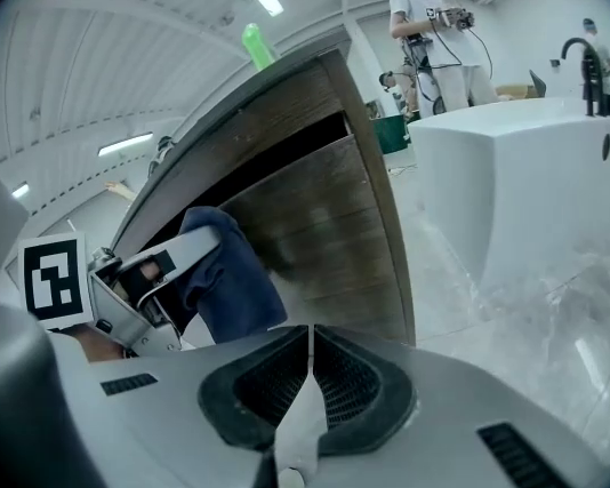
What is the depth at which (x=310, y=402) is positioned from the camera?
538 mm

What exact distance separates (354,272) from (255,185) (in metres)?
0.173

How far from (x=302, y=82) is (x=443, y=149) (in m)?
0.682

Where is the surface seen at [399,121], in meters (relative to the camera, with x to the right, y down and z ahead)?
(1.470, -1.927, 2.165)

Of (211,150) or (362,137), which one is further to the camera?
(211,150)

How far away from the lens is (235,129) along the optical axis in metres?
0.148

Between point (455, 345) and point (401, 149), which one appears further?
point (401, 149)

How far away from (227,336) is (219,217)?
13.8 cm

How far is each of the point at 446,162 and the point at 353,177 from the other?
0.663 metres

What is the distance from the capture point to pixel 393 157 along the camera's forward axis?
2.260 meters

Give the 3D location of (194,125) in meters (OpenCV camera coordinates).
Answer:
(-0.116, -0.123, 0.142)

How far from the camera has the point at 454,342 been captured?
429 mm

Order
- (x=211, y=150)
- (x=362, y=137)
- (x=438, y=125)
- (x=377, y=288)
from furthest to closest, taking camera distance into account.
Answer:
(x=438, y=125)
(x=377, y=288)
(x=211, y=150)
(x=362, y=137)

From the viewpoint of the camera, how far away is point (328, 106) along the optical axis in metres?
0.128

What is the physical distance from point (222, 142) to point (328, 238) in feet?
0.529

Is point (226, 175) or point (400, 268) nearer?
point (226, 175)

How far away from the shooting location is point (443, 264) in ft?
2.214

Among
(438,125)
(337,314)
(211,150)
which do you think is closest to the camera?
(211,150)

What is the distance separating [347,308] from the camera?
11.35 inches

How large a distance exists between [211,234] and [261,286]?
0.082 m

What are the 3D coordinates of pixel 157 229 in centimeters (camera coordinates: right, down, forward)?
(-24.6, -2.4, 23.9)

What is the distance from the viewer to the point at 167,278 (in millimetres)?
123

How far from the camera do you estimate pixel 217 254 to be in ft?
0.575
